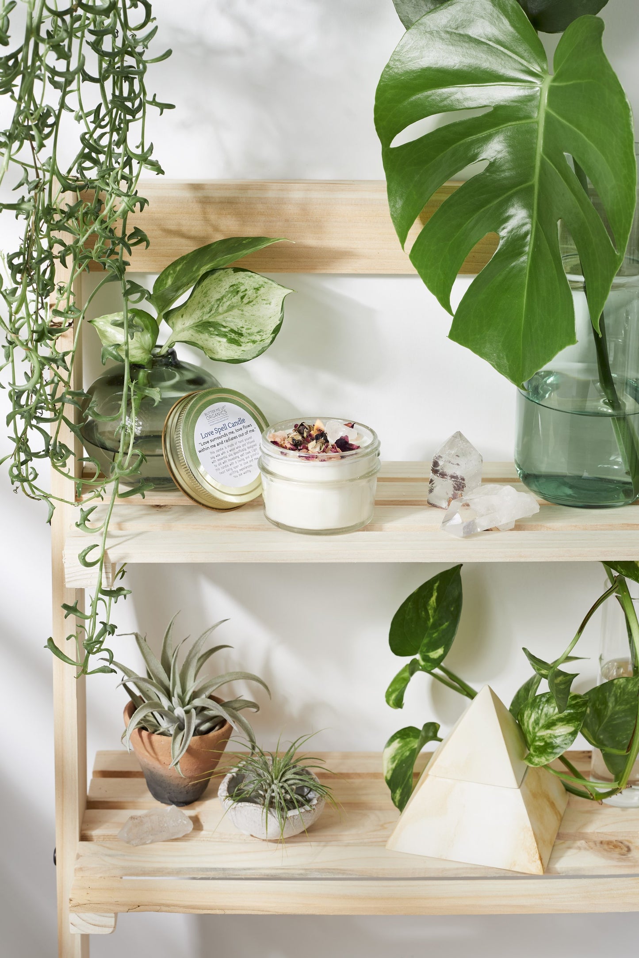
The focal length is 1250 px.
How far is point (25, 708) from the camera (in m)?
0.92
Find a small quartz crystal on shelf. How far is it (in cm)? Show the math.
Position in the image: (487, 511)
Opposite edges: (441, 521), (536, 499)
Size in pixels = √((536 − 441)² + (521 − 499)²) = 98 px
True size ≈ 5.8 cm
Distance = focal length × true size / size in pixels = 1250 × 5.8 / 98 = 74.0 cm
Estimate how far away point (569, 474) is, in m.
0.78
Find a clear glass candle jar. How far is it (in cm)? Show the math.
Position in the image: (319, 484)
Opposite edges: (262, 483), (376, 484)
Size in pixels = √((376 − 262)² + (484 − 483)²) = 114 px
True size ≈ 6.7 cm
Distance = focal length × true size / size in pixels = 1250 × 6.7 / 114 = 73.5 cm
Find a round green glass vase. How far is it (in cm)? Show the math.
Position in the image: (146, 416)
Opposite edges: (101, 468), (178, 359)
Size in pixels = √((178 − 101)² + (468 − 359)²) = 133 px
True size ≈ 8.2 cm
Distance = focal length × true size / size in pixels = 1250 × 8.2 / 133 = 77.1 cm
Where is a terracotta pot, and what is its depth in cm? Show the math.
Position in the image: (189, 762)
Opposite edges: (136, 755), (216, 766)
Size in pixels = √((216 − 136)² + (766 − 755)²) = 81 px
True size ≈ 5.4 cm
Distance = focal length × true size / size in pixels = 1250 × 5.4 / 81 = 83.3 cm
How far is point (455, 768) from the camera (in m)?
0.80
